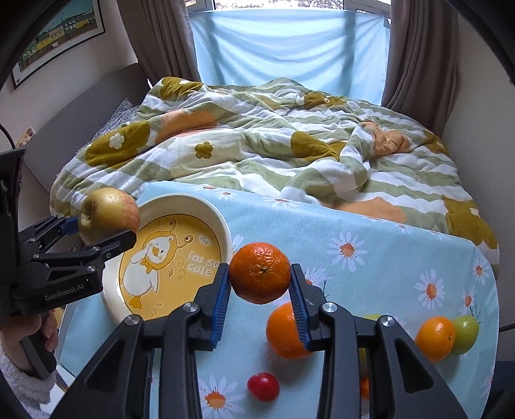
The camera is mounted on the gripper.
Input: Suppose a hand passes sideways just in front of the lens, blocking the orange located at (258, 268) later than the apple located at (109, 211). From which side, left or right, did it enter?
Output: Left.
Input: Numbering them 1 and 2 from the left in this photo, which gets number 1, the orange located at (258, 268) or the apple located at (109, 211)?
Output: The apple.
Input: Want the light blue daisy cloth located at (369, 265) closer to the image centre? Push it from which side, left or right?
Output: Right.
